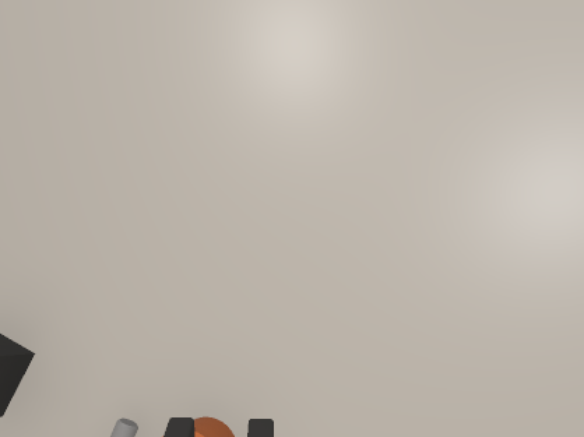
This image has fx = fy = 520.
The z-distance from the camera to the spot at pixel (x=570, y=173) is 218 millimetres.
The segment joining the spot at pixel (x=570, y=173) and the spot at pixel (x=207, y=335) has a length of 166 millimetres.
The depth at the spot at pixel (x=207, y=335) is 223 millimetres.
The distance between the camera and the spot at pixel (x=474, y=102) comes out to 230 millimetres.
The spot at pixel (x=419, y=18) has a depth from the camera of 242 millimetres.
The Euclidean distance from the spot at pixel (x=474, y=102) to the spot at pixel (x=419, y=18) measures 47 millimetres.
